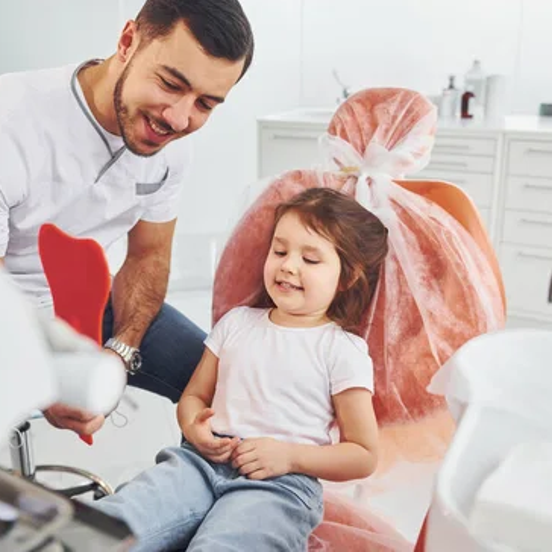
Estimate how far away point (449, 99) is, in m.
2.809
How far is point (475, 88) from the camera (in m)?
2.768
